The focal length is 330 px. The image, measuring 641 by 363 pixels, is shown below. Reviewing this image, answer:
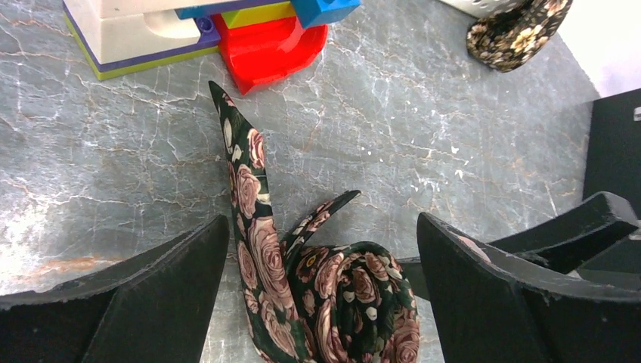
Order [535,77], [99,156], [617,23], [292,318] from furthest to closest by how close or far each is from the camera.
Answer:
[617,23]
[535,77]
[99,156]
[292,318]

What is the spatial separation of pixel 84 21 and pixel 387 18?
0.792 ft

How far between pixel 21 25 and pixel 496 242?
0.831 ft

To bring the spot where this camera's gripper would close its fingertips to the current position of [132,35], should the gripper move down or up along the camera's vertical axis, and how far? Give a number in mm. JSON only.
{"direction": "up", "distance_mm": 80}

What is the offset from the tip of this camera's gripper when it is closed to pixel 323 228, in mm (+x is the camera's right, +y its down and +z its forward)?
(1, 14, 80)

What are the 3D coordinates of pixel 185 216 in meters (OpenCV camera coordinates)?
(-0.077, 0.019, 0.179)

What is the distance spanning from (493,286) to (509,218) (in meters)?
0.345

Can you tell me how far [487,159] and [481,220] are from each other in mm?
73

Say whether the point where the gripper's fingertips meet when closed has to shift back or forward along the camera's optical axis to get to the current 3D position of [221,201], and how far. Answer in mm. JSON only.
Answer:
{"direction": "forward", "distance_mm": 42}

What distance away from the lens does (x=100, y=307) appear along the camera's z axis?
6.4cm

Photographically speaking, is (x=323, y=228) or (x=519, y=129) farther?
(x=519, y=129)

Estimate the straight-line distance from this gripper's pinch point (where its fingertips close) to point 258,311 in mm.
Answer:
55

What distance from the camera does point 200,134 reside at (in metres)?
0.189

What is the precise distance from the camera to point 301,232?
20.4cm

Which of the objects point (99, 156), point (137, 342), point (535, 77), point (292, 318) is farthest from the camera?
point (535, 77)

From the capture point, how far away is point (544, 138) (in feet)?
1.515

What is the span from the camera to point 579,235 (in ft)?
0.471

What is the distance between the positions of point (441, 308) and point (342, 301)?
0.245 feet

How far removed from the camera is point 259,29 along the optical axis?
7.38 inches

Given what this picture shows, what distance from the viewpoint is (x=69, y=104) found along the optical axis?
0.509 feet

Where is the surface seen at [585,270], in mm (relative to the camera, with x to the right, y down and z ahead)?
(368, 125, 458)

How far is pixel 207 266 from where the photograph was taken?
4.78 inches

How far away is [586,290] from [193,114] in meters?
0.188

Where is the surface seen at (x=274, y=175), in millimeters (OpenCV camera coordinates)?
(-33, -5, 213)

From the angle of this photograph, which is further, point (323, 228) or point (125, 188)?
point (323, 228)

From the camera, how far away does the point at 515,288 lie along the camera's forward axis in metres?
0.072

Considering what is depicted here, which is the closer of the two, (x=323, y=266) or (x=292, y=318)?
(x=292, y=318)
